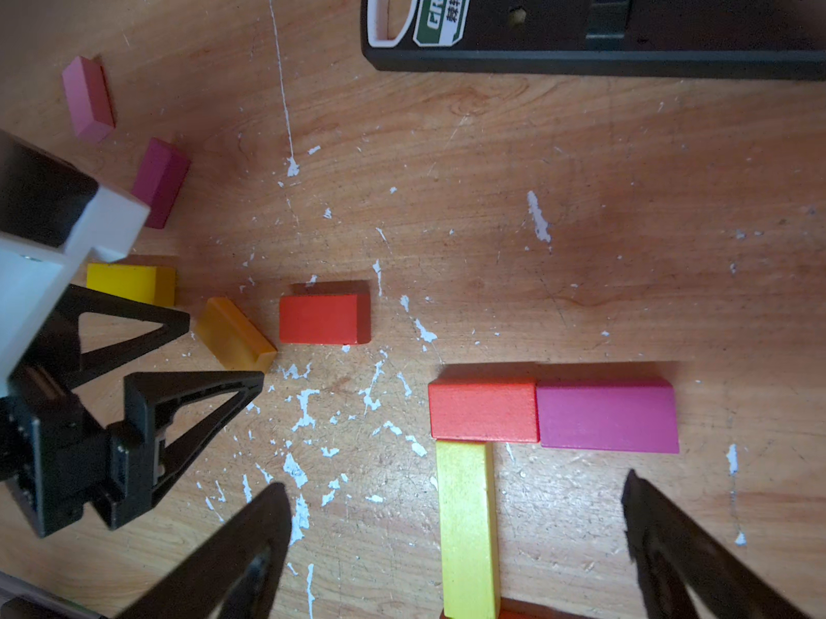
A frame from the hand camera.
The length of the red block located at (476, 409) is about 0.06 meters.
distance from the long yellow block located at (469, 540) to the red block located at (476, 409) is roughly 0.07 meters
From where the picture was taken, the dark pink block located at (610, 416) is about 0.16 meters away.
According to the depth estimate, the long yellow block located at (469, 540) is 0.19 meters from the camera.
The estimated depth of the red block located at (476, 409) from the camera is 0.18 meters.
